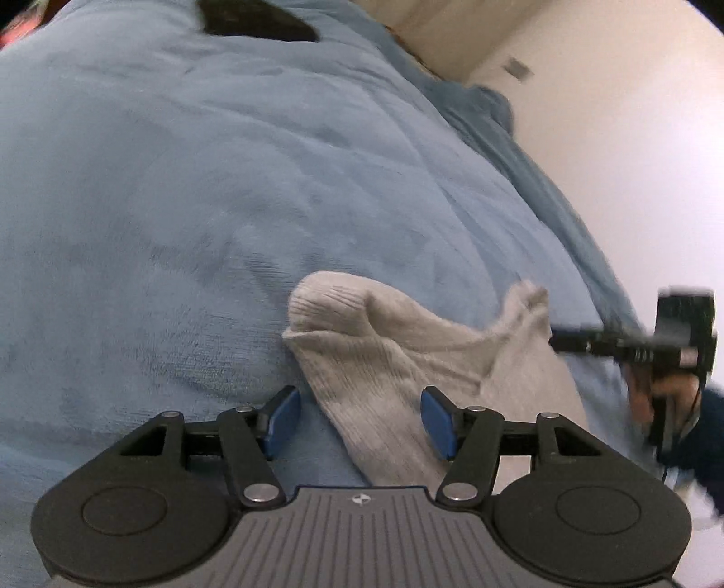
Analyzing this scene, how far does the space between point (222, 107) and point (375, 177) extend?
166mm

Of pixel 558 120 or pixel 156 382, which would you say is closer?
pixel 156 382

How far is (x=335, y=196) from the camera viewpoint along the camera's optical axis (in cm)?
25.5

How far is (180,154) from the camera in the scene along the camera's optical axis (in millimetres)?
180

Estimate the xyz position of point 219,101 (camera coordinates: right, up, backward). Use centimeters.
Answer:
(-13.6, 20.6, -25.3)

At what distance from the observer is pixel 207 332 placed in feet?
0.45

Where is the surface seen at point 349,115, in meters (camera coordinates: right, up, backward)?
(-0.017, 0.273, -0.399)

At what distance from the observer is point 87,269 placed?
0.11m

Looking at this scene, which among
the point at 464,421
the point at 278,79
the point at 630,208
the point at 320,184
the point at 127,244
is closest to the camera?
the point at 464,421

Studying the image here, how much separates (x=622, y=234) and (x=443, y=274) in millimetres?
1127

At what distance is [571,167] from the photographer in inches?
42.02

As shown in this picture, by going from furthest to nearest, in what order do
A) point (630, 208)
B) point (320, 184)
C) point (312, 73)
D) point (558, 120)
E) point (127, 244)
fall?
1. point (558, 120)
2. point (630, 208)
3. point (312, 73)
4. point (320, 184)
5. point (127, 244)

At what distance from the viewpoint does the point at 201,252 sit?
0.505ft

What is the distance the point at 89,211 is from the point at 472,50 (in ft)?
6.20

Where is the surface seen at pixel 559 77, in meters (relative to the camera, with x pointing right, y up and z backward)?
(0.909, 1.095, -1.048)

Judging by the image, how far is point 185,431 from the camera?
0.273 ft

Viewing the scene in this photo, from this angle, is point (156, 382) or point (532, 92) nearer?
point (156, 382)

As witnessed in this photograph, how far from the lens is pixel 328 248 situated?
0.697 feet

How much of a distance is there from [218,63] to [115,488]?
1.570 ft

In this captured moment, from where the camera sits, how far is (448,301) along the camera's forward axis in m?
0.25

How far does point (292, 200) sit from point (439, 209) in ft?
0.62

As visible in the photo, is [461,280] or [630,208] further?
[630,208]

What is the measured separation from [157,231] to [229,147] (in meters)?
0.11
